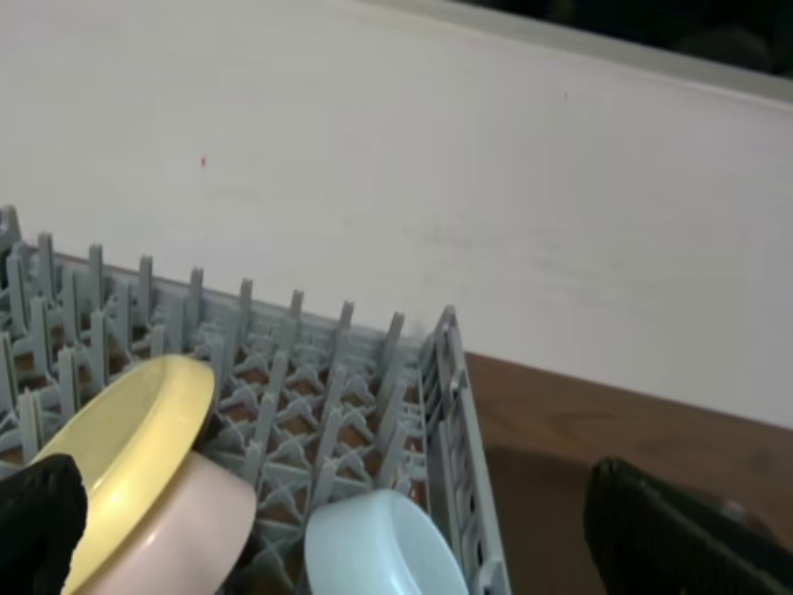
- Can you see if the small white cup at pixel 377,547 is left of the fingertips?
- nope
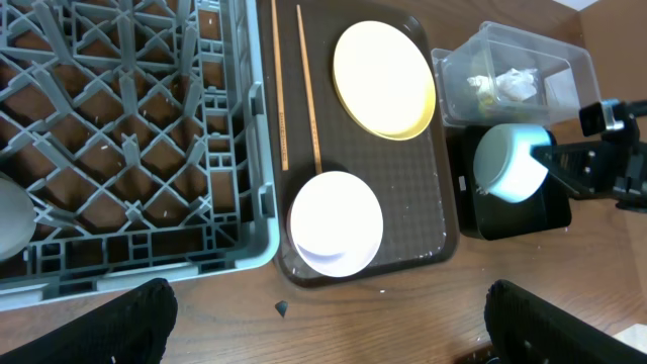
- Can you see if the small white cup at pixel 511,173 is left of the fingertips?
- nope
